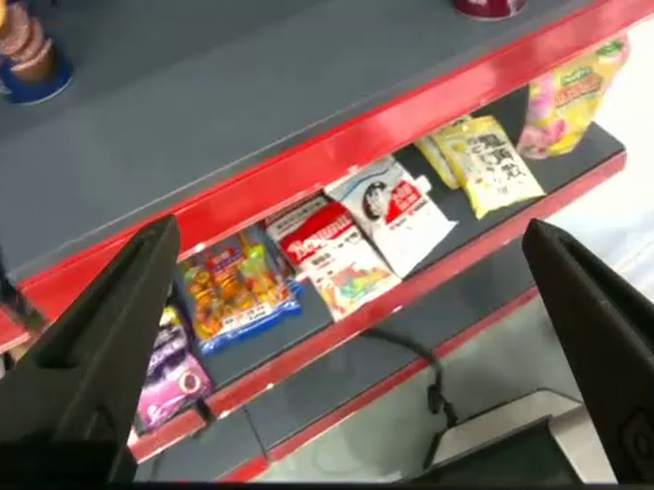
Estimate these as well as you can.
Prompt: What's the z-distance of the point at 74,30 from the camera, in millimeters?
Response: 442 mm.

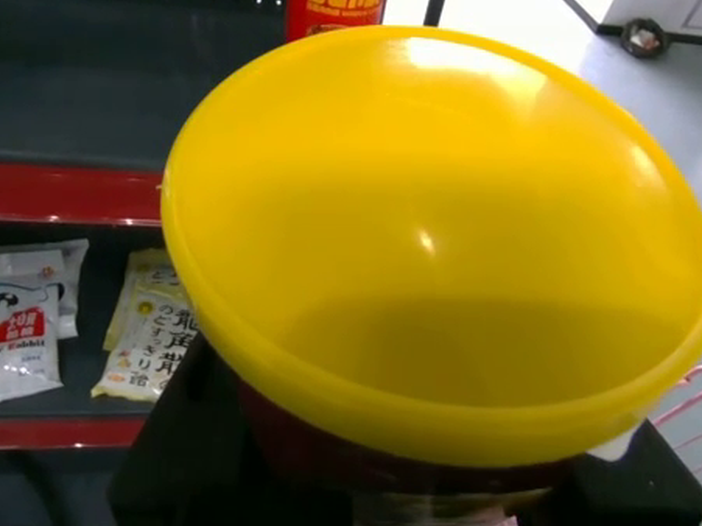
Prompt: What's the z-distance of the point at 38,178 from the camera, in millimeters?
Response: 345 mm.

